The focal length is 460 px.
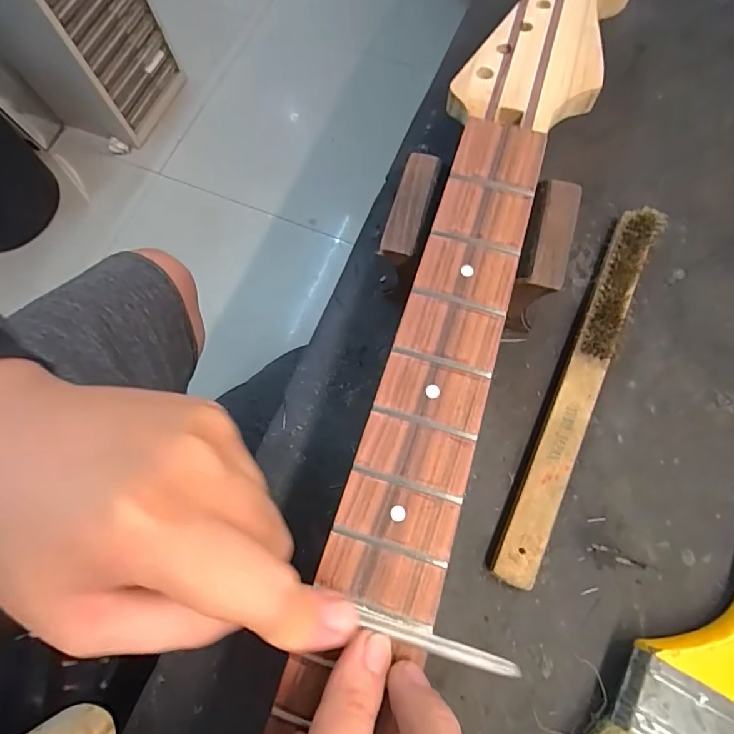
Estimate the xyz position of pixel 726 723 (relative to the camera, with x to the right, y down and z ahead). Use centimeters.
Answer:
(15.7, 15.6, 20.0)

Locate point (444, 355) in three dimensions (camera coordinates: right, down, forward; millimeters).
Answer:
(35, -5, 208)

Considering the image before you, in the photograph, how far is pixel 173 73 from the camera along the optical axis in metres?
1.29

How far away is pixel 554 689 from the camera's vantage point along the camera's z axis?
22.3cm

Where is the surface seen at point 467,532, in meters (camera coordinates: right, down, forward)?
(0.054, 0.089, 0.246)

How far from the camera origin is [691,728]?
199 mm

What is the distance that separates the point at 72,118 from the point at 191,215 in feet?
1.23

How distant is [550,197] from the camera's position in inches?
9.52

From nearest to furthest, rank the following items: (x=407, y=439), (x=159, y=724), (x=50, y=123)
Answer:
(x=407, y=439) < (x=159, y=724) < (x=50, y=123)

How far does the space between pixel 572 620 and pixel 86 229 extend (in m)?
1.59

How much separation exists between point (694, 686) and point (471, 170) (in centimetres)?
26.2

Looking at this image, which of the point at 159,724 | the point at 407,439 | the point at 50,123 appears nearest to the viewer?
the point at 407,439

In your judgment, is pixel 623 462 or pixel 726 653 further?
pixel 623 462

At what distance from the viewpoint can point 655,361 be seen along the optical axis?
0.892 ft

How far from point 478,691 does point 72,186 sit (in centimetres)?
157.8

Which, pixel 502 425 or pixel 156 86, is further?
pixel 156 86

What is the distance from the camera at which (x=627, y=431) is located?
0.857 feet

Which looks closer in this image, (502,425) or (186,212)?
(502,425)

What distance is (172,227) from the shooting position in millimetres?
1346

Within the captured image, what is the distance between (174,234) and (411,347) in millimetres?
1344

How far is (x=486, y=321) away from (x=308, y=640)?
0.487 feet

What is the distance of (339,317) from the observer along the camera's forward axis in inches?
11.40

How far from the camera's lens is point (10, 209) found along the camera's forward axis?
1.24 metres
